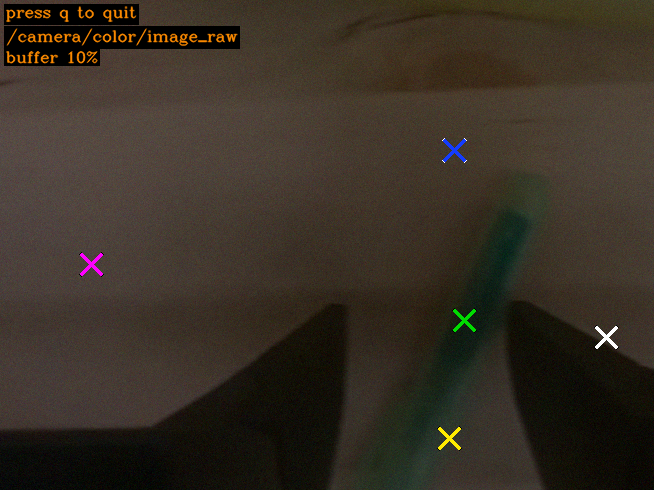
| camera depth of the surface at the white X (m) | 0.110 |
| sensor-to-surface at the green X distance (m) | 0.112 |
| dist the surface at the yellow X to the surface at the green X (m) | 0.030 |
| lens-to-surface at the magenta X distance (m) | 0.119 |
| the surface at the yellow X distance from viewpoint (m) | 0.119 |
